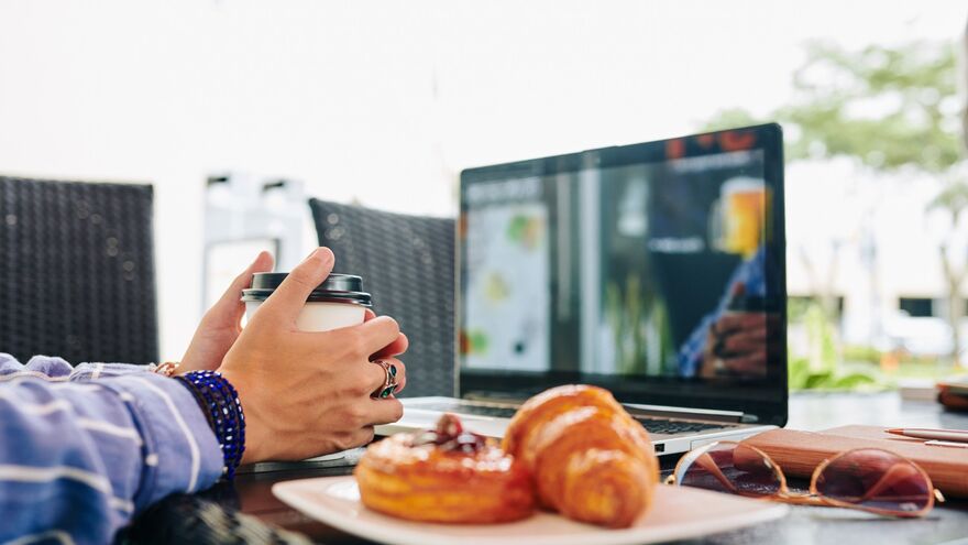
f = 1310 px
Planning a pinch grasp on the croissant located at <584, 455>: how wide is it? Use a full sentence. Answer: In reality, the croissant located at <584, 455> is 78 millimeters wide.
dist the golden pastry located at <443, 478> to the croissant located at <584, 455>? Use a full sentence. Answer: A string stretched from the golden pastry located at <443, 478> to the croissant located at <584, 455> would measure 68 millimeters.
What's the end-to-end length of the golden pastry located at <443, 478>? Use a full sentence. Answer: The true length of the golden pastry located at <443, 478>, not its pixel size, is 85 millimeters.
